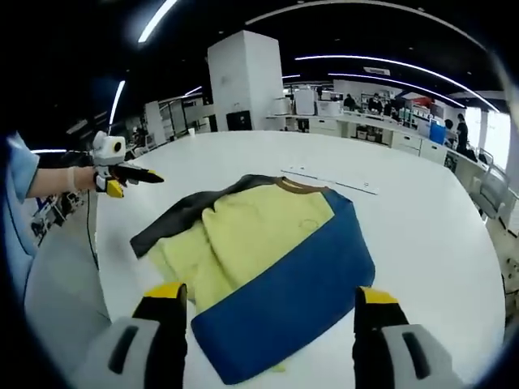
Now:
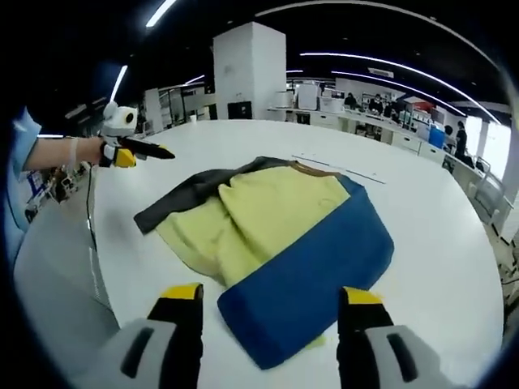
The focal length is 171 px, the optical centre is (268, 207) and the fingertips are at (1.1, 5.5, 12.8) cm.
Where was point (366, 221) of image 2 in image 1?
[348, 243]
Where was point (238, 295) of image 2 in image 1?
[207, 322]
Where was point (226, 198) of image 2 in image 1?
[208, 223]
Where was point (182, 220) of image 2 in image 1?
[169, 245]
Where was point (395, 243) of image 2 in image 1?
[378, 264]
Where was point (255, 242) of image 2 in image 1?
[229, 268]
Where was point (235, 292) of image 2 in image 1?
[204, 319]
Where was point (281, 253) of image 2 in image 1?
[254, 279]
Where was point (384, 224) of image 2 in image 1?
[367, 245]
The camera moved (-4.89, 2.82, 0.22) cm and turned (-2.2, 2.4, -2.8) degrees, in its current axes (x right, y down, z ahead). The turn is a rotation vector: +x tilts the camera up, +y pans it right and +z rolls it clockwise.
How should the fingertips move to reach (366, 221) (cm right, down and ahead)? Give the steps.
Match in image 1: (348, 243)
Lens distortion: too large to triangulate
Estimated depth ≈ 23.7 cm
Right of the camera ≈ 15.5 cm
Down from the camera ≈ 2.2 cm
Offset = (right, down, depth) − fingertips = (15.5, 2.2, 23.7) − (1.1, 5.5, 12.8) = (14.4, -3.3, 10.9) cm
Between the fingers? no
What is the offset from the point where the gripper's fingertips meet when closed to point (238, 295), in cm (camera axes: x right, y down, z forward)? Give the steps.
Match in image 1: (207, 322)
Lens distortion: too large to triangulate
Estimated depth ≈ 13.7 cm
Right of the camera ≈ -2.6 cm
Down from the camera ≈ 7.9 cm
Offset = (right, down, depth) − fingertips = (-2.6, 7.9, 13.7) − (1.1, 5.5, 12.8) = (-3.7, 2.4, 0.9) cm
Between the fingers? no
